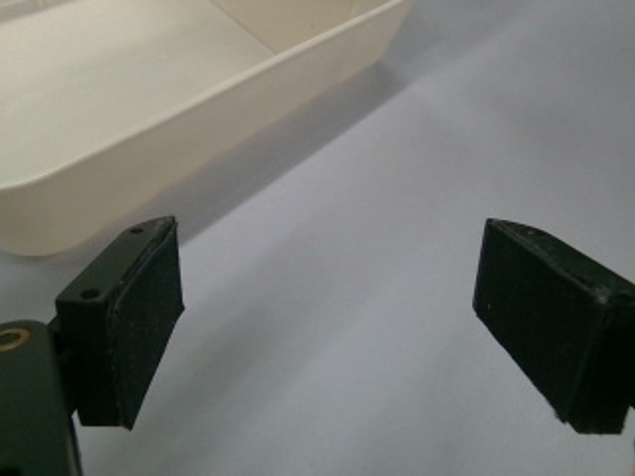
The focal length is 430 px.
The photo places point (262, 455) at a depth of 13.3 cm.
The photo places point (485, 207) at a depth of 21.4 cm.
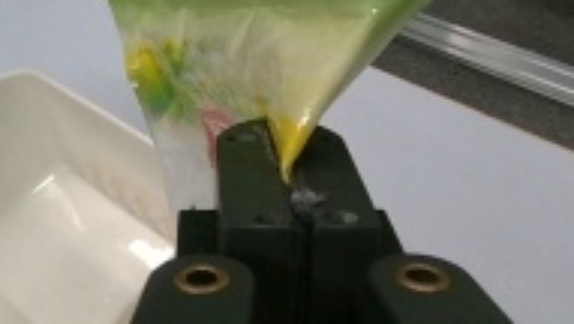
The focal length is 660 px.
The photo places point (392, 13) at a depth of 9.8 cm.
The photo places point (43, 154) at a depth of 44.4 cm.
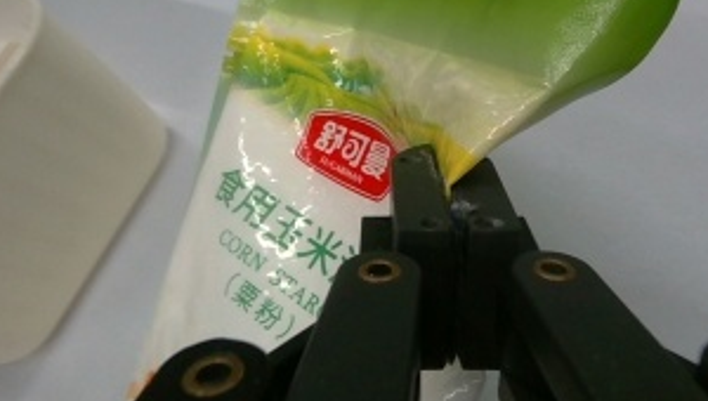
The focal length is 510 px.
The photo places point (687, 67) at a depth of 19.2 cm.
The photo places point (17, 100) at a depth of 19.0 cm.
